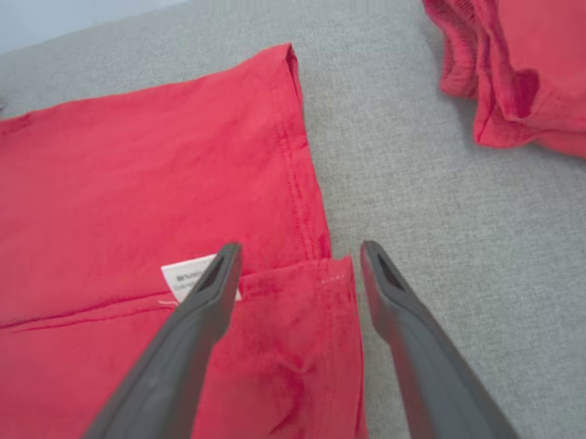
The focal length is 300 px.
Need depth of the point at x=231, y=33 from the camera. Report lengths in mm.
270 mm.

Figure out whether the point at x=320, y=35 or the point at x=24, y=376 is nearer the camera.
The point at x=24, y=376.

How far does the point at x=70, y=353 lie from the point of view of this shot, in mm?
160 mm.

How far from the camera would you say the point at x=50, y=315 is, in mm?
174 mm.

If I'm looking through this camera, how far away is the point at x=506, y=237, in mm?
152 mm.

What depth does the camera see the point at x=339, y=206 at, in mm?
173 mm.

